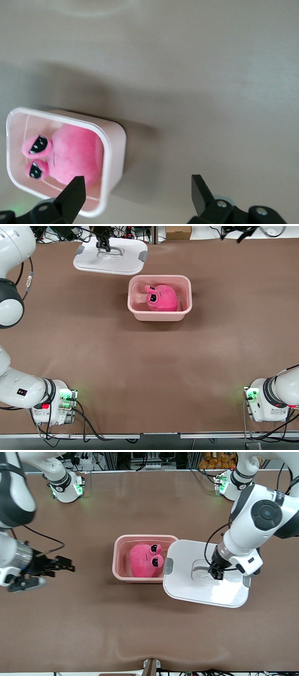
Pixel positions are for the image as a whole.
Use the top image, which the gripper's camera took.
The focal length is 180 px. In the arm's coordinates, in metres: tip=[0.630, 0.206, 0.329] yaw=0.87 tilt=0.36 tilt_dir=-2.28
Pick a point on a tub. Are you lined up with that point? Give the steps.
Tub: pixel (112, 153)
Spot straight below the gripper: (189, 121)
Gap right in the picture ≈ -0.164 m
Gap up in the picture ≈ -0.065 m
Picture right, in the arm's axes = (cos(yaw), sin(yaw)) = (cos(0.87), sin(0.87)) = (0.645, 0.764)
Picture up, in the arm's axes = (-sin(yaw), cos(yaw)) = (-0.764, 0.645)
Move = gap right × picture right + gap up × picture up = -0.164 × (0.645, 0.764) + (-0.065) × (-0.764, 0.645) = (-0.056, -0.167) m
Goal = tip + move = (0.630, 0.206) + (-0.056, -0.167) = (0.574, 0.039) m
Length of the move = √((-0.056)² + (-0.167)²) = 0.176 m
Lined up (within 0.02 m)? 0.176 ≥ 0.02, so no
